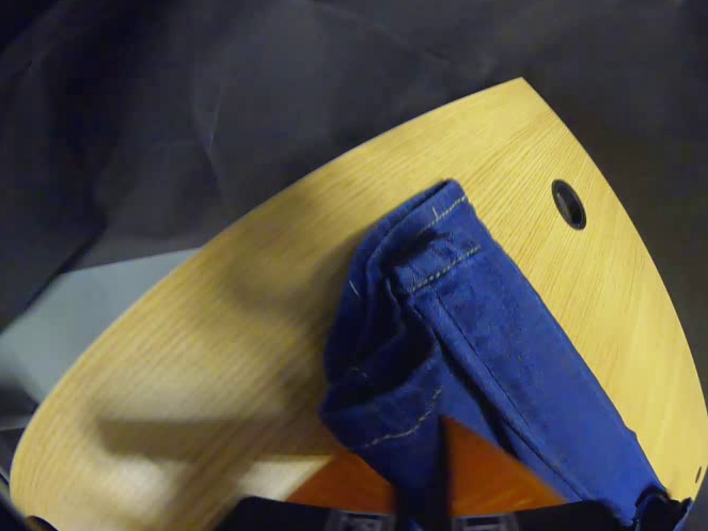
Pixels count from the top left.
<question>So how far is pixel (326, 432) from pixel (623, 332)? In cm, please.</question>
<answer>29.6 centimeters</answer>
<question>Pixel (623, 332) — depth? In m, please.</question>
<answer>0.248 meters</answer>
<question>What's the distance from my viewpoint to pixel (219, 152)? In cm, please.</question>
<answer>41.5 centimeters</answer>
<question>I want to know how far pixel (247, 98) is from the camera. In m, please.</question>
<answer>0.345 meters</answer>
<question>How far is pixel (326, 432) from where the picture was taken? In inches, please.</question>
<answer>5.1 inches</answer>
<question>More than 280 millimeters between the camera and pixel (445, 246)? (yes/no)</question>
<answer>no</answer>
